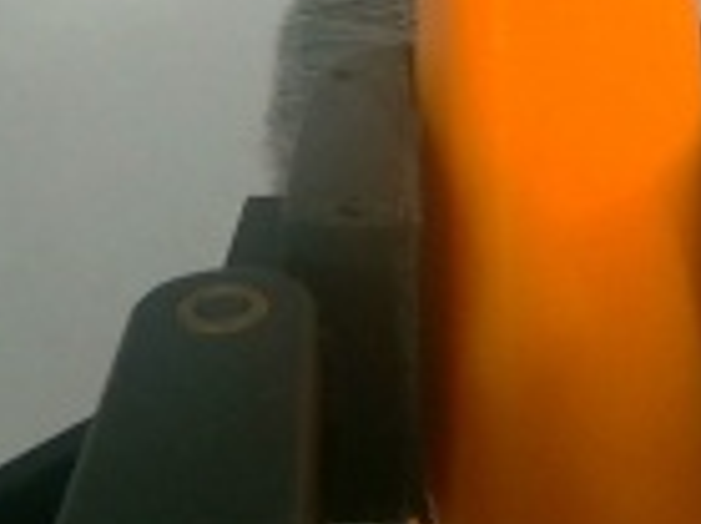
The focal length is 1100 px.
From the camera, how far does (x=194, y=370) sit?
0.069m

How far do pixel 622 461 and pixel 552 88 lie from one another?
0.096ft

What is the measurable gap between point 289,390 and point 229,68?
0.090 m

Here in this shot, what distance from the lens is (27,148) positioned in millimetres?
151

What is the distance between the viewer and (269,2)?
0.493 ft

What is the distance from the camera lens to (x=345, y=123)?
0.300ft

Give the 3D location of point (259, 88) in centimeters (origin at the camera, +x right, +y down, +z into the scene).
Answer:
(-1.2, -2.4, 14.9)

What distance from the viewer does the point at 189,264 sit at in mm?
148

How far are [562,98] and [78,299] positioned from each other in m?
0.083

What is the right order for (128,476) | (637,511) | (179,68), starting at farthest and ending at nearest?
(179,68) > (637,511) > (128,476)

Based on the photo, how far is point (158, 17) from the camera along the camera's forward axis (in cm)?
15.1

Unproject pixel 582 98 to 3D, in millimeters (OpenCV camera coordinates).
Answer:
(19, -13, 85)

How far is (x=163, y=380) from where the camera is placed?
69mm

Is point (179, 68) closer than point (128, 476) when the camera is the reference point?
No

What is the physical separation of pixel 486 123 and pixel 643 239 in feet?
0.050

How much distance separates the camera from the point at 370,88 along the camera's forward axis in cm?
9.8

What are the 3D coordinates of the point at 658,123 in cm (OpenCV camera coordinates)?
(2.5, -1.1, 8.5)

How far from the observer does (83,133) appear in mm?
150

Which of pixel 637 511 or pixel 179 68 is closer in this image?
pixel 637 511

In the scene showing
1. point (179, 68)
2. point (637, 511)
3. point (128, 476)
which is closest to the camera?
point (128, 476)
